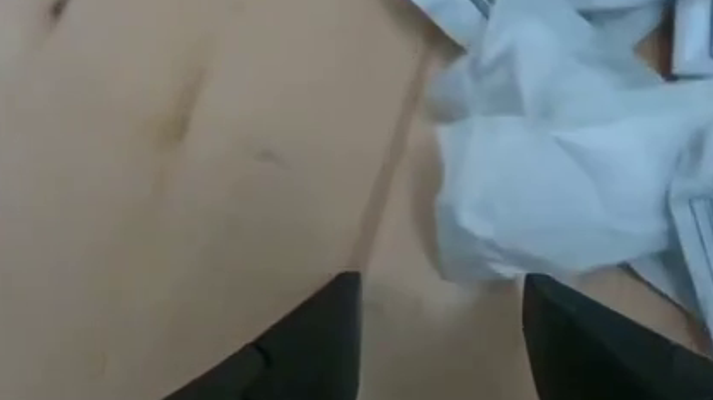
[INFO] range to the point at [684, 254]: 0.109 metres
[INFO] the crumpled pale white wrapper located at [562, 170] to the point at [315, 244] straight line: 0.051 metres
[INFO] the point at [662, 284] camera distance: 0.111 metres
